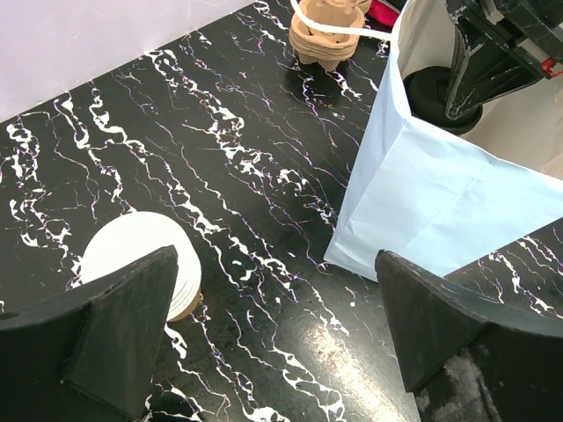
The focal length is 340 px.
The estimated distance from the marbled tabletop at (220,132) to the spot at (72,102) is 22.9 cm.
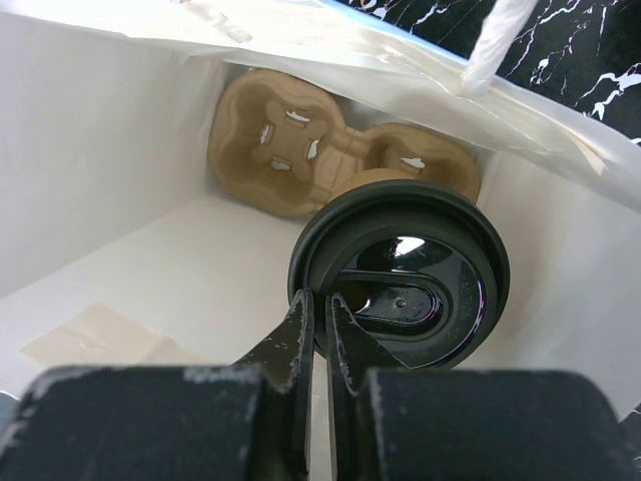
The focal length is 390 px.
The estimated distance from the takeout coffee at (421,261) to the brown pulp carrier at (290,140) is 24.1 cm.
